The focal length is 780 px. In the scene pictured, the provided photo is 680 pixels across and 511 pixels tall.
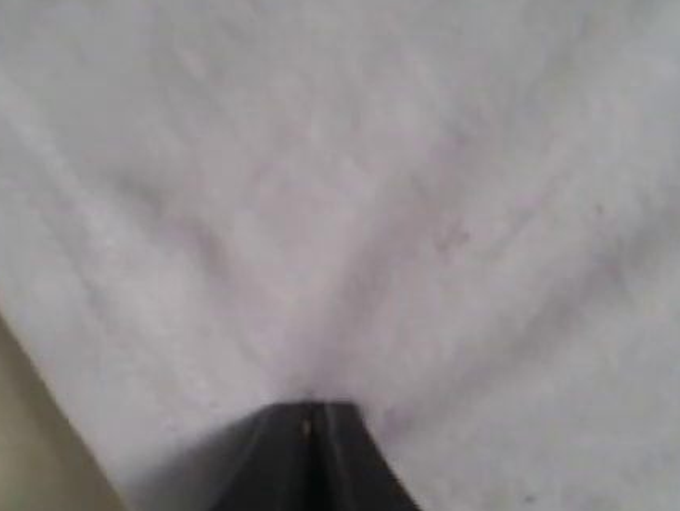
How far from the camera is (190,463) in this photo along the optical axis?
11.6cm

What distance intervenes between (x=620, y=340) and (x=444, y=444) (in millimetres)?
30

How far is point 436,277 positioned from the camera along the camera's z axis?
11.4cm

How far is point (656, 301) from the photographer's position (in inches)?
4.49

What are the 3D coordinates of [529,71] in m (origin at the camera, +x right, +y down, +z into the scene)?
(0.025, -0.025, 0.106)

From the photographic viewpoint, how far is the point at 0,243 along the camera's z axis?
104 millimetres

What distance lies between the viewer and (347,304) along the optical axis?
0.115 metres

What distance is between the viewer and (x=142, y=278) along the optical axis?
11.0 cm

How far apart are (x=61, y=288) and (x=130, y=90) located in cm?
2.9

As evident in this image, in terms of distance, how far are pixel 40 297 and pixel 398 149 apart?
0.053 metres

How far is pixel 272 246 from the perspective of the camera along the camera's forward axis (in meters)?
0.112

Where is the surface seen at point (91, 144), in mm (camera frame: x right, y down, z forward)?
(-34, -15, 106)

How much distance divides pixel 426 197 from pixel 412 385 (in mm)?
28

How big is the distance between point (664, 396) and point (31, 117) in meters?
0.098

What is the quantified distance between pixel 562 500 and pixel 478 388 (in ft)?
0.077

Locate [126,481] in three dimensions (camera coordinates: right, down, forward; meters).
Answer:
(-0.031, 0.033, 0.115)

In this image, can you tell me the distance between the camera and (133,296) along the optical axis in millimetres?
109

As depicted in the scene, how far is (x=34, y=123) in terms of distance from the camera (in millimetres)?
103
